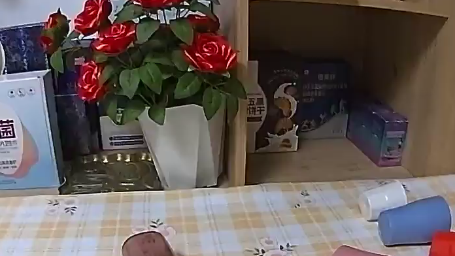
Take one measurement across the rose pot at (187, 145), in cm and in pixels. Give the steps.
Physical span ≈ 13.2 cm
Edges: (150, 150), (221, 143)
Span in pixels = √((221 - 150)² + (150 - 143)²) = 71 px
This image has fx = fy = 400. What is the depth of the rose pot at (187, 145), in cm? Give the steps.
Distance = focal length · physical span / span in pixels = 400 · 13.2 / 71 = 74.4 cm
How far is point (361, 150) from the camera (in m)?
0.945
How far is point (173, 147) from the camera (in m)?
0.717
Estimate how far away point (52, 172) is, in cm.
79.3
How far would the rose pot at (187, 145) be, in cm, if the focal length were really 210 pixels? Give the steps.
Distance = focal length · physical span / span in pixels = 210 · 13.2 / 71 = 39.0 cm
